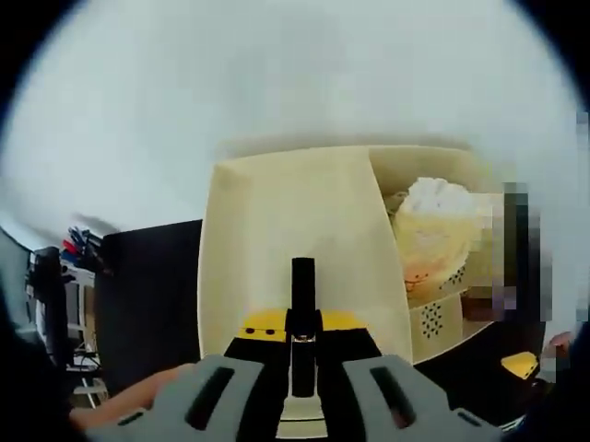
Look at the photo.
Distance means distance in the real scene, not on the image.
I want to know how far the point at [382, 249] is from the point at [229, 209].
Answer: 11.3 centimeters
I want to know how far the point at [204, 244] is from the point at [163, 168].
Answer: 13.7 centimeters
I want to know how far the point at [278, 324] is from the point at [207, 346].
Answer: 5.4 centimeters
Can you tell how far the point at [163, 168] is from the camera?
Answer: 18.4 centimeters
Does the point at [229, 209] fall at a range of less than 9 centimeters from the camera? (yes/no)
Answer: no
